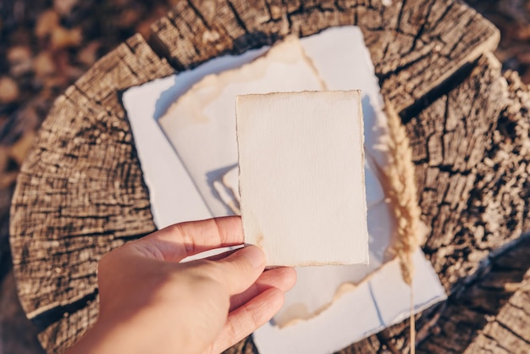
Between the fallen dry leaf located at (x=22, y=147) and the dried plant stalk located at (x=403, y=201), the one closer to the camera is the dried plant stalk.
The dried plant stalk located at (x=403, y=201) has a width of 2.2 cm.
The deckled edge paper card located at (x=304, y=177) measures 9.3 cm across.
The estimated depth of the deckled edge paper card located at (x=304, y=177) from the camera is 43.0 cm.
